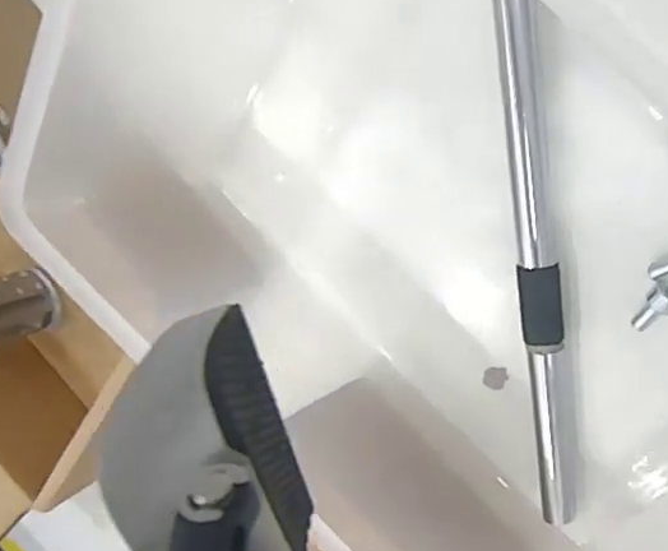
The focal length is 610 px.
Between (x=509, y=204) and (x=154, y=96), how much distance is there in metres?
0.160

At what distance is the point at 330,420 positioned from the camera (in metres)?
0.270

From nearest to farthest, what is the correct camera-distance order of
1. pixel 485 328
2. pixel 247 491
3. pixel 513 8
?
1. pixel 247 491
2. pixel 513 8
3. pixel 485 328

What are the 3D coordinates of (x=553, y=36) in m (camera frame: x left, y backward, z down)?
(-0.081, -0.228, -0.090)

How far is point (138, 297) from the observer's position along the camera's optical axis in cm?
26.3

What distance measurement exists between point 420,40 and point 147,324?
157mm

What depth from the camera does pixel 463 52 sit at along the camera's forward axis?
0.248m

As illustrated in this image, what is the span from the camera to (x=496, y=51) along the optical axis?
240 mm

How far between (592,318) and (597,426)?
5.0 centimetres

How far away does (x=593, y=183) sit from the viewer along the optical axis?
23.2cm

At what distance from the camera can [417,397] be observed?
295 millimetres

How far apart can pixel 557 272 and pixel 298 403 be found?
124 mm

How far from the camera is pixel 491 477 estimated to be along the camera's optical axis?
0.280 m

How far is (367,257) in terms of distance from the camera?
0.293m

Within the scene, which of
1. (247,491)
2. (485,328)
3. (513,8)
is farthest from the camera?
(485,328)

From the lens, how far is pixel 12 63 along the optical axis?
1.123 feet

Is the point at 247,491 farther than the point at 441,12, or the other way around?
the point at 441,12

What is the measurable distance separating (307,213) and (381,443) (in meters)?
0.114

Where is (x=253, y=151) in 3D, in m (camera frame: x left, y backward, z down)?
(0.038, -0.313, -0.059)

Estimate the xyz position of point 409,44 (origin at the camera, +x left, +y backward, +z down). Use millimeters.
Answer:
(-31, -259, -94)

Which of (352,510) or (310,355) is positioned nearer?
(352,510)

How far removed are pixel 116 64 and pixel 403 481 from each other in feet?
0.674

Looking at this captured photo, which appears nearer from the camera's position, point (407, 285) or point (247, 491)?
point (247, 491)
